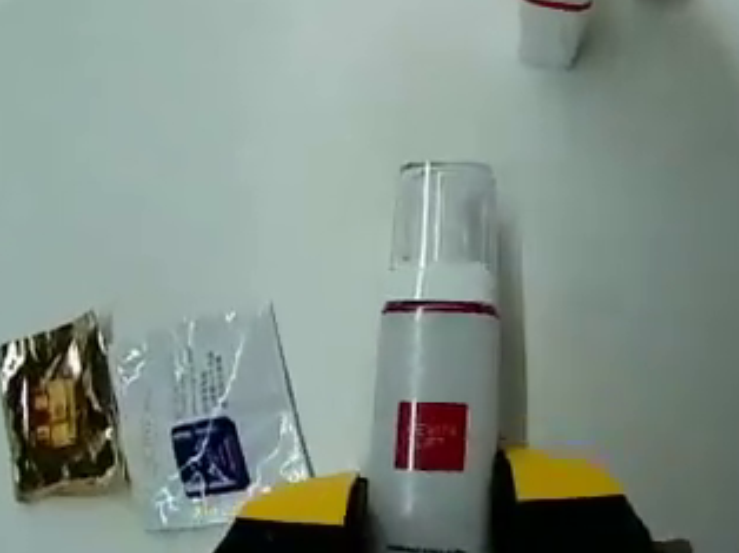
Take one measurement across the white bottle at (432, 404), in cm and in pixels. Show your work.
Real size ≈ 2.7 cm
Edge pixels: (376, 400), (498, 409)
Size in pixels = √((498 - 376)² + (409 - 400)²) = 122 px
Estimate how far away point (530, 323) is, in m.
0.140
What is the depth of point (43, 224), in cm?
17.2
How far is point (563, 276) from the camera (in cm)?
14.5
